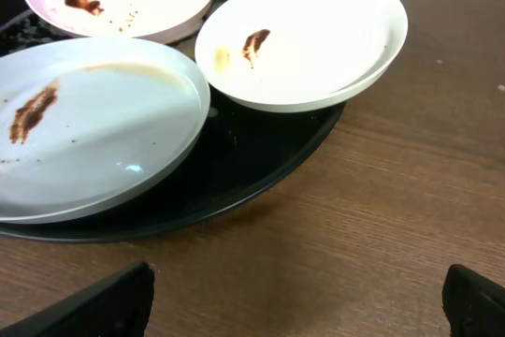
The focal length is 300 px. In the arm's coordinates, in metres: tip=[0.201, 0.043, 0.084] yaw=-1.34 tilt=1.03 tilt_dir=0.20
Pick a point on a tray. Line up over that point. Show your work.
Tray: pixel (244, 178)
Spot straight below the gripper: (287, 322)
Offset right in the image ~ -0.033 m
Offset up in the image ~ 0.093 m
Image right, in the arm's axes = (cos(yaw), sin(yaw)) = (cos(-1.34), sin(-1.34)) = (0.229, -0.973)
Image up, in the arm's axes = (-sin(yaw), cos(yaw)) = (0.973, 0.229)
Move = offset right * image right + offset up * image up = -0.033 * (0.229, -0.973) + 0.093 * (0.973, 0.229) = (0.083, 0.053) m
New position = tip + move = (0.201, 0.043) + (0.083, 0.053) = (0.284, 0.096) m
Distance to move = sqrt(0.083**2 + 0.053**2) = 0.098 m
Lined up already (within 0.02 m)? 0.098 >= 0.02, so no
